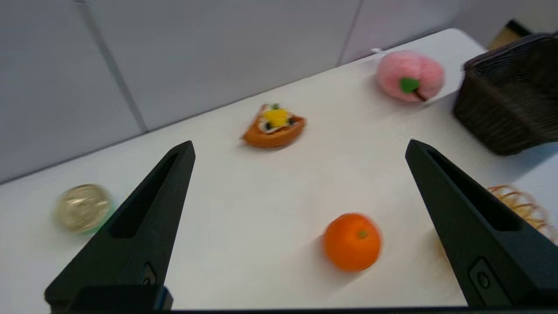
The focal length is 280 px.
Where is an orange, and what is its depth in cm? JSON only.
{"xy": [351, 237], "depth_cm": 34.9}
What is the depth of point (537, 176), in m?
0.525
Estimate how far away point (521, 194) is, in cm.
49.6
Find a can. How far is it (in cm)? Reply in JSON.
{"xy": [84, 206], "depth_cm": 36.3}
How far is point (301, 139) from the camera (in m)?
0.502
